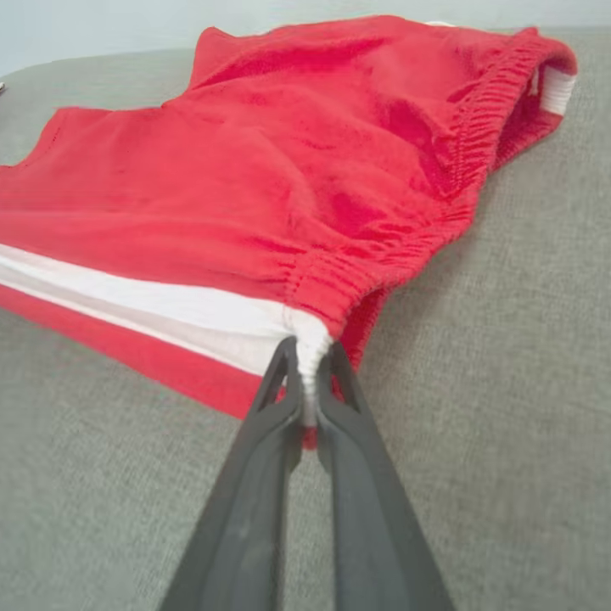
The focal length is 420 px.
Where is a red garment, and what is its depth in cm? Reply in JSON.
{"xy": [347, 181], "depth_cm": 16.7}
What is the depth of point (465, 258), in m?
0.155
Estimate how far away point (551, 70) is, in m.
0.170
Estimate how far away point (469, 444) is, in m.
0.122
